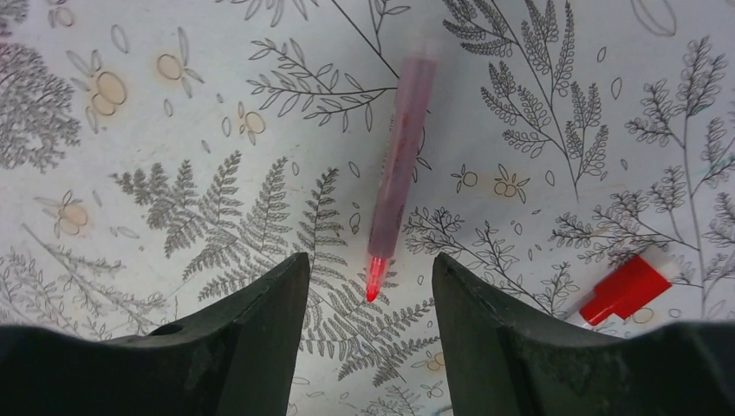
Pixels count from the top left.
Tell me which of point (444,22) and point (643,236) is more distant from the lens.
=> point (643,236)
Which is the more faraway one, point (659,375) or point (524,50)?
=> point (524,50)
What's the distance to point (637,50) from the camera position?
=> 123 mm
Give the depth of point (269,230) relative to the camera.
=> 157 mm
